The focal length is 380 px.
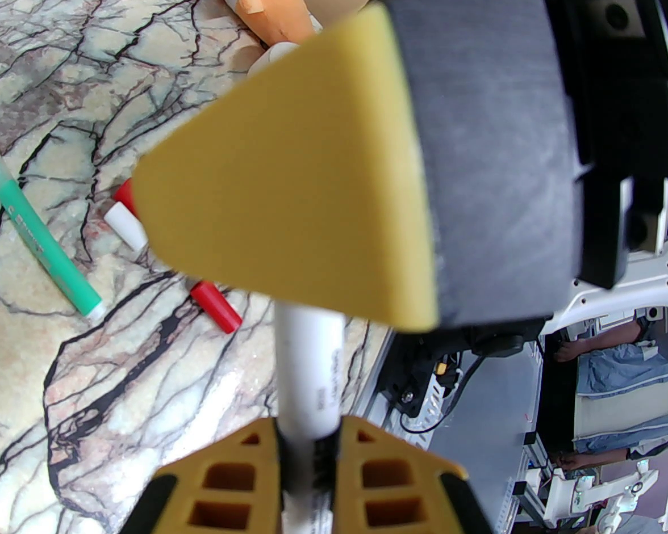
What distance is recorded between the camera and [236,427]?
233 mm

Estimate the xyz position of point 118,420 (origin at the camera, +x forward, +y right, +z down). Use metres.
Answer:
(0.178, -0.122, 0.091)

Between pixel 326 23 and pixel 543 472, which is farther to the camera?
pixel 543 472

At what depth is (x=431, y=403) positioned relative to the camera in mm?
400

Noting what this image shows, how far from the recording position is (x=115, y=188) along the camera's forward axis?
8.34 inches

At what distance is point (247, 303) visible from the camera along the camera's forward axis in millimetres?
268

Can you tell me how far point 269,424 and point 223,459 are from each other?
17 millimetres

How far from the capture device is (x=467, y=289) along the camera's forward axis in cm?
4.1

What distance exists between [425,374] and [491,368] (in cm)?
22.9

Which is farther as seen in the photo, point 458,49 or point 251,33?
point 251,33

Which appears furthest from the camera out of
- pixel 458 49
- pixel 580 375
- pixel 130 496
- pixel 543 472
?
pixel 580 375

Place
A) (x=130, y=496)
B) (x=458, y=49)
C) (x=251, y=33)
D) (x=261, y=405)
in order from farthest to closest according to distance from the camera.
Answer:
(x=251, y=33)
(x=261, y=405)
(x=130, y=496)
(x=458, y=49)

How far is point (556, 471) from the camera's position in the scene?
723mm

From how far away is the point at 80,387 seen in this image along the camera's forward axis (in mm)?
167

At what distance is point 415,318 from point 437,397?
41.7cm

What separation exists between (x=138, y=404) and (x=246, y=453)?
15.8 cm

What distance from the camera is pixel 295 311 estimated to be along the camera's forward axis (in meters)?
0.069

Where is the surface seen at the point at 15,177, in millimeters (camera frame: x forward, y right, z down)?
(159, -190, -51)

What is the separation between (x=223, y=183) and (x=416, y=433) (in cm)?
38.6

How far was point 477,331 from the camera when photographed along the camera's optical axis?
0.341 meters

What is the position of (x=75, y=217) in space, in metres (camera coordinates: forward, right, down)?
(0.188, -0.155, -0.028)

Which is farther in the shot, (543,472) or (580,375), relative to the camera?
(580,375)

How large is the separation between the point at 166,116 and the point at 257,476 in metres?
0.268
